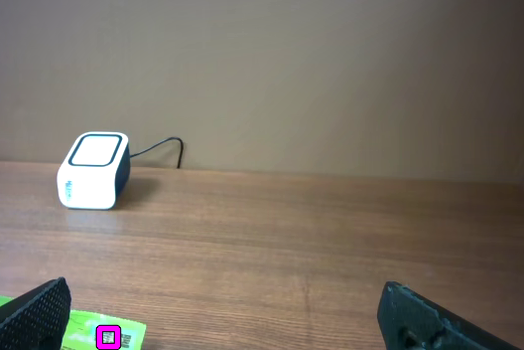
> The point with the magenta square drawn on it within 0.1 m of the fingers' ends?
Nope
